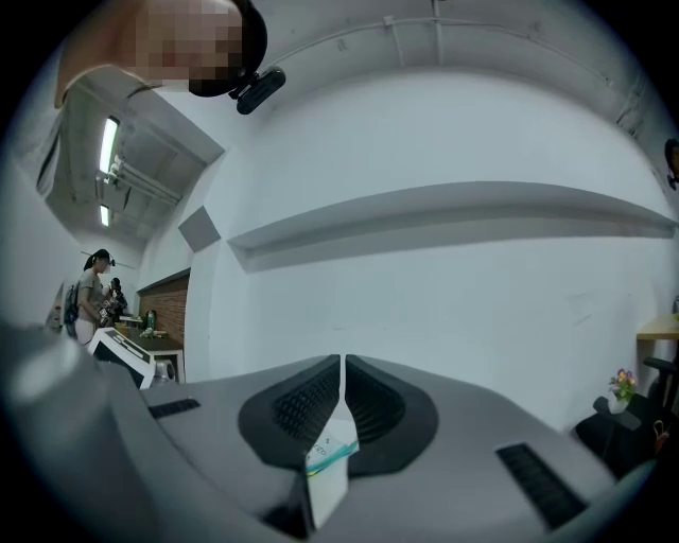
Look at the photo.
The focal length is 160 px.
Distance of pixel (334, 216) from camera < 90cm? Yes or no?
yes
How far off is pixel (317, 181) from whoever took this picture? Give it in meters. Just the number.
0.605
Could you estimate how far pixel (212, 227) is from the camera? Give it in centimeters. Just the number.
70.9
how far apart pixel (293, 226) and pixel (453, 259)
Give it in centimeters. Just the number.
65.7
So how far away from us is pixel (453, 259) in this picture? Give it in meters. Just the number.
0.506
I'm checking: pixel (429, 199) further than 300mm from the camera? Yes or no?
yes
